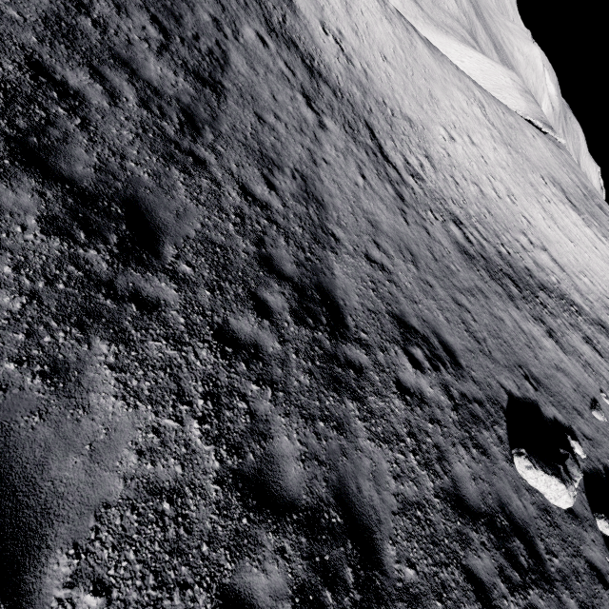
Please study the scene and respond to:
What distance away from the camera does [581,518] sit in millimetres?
7504

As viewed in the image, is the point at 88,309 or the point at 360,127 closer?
the point at 88,309

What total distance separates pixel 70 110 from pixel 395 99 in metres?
21.1

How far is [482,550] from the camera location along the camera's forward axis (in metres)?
5.44

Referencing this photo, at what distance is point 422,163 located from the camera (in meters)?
18.2

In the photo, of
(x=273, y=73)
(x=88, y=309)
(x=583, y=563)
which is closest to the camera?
(x=88, y=309)

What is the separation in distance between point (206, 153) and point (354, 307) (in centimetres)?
516

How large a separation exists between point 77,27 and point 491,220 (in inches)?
824

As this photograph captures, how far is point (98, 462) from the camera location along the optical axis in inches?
129

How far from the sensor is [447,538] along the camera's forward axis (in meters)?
5.20

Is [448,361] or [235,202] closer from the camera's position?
[235,202]

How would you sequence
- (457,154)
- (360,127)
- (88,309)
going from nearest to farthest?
(88,309) < (360,127) < (457,154)

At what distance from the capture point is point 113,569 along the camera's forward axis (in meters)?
2.92

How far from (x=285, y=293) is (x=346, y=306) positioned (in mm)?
1761

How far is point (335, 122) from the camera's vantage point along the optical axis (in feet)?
45.9

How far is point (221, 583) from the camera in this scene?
10.8 feet

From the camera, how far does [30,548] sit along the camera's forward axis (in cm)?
271

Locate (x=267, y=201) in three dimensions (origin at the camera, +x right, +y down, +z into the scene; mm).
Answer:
(-939, -2645, 7801)

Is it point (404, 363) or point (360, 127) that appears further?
point (360, 127)

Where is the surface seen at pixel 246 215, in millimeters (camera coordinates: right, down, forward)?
(-1330, -2056, 7035)

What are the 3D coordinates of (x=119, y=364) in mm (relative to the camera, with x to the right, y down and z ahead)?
(-2361, 771, 3885)

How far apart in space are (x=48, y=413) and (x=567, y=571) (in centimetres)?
966

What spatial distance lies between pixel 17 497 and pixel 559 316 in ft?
66.9
